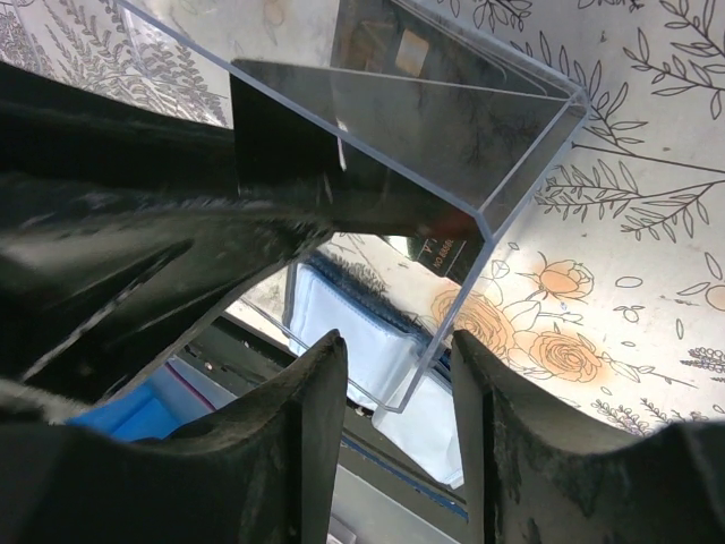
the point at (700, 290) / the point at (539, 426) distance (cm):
9.4
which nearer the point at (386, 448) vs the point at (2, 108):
point at (2, 108)
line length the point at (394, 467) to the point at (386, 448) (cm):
2.1
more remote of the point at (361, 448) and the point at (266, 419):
point at (361, 448)
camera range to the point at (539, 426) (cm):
7.4
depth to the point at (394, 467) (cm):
37.1
